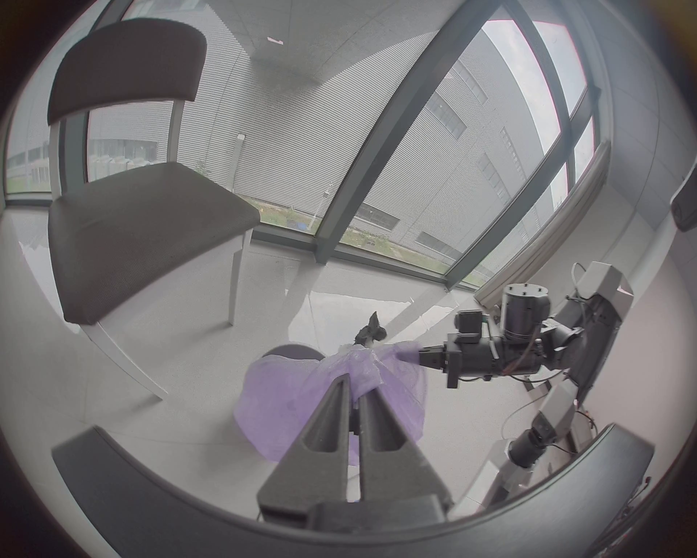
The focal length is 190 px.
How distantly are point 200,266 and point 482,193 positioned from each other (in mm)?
1642

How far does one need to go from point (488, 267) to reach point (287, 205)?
2.166 m

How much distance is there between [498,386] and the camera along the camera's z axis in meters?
1.075

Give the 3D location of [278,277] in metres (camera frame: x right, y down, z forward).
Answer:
(-0.330, -0.012, 0.852)

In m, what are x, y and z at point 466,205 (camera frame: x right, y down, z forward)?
(0.865, -0.551, 1.192)

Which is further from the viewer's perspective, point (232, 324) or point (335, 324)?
point (335, 324)

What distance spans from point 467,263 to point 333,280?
135.2 centimetres

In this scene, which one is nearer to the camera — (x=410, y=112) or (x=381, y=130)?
(x=410, y=112)

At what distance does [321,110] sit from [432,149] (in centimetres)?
61.6

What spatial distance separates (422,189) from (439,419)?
4.086 feet

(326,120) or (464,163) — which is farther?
(464,163)

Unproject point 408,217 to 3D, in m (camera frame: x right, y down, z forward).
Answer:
(0.392, -0.413, 1.173)

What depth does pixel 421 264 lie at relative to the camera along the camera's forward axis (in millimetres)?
1587

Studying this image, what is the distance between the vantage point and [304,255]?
1.049 meters

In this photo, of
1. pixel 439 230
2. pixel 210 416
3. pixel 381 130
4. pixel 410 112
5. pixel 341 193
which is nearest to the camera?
pixel 210 416

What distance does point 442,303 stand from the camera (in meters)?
1.519

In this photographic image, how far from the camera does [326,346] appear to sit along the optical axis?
736 mm

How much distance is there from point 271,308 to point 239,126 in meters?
0.783

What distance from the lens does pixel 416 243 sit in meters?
1.370

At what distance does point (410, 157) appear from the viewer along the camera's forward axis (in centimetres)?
86.2

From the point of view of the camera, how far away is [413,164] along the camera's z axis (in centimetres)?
89.6

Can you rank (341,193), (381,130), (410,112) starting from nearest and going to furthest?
1. (410,112)
2. (381,130)
3. (341,193)

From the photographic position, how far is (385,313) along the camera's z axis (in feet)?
3.472
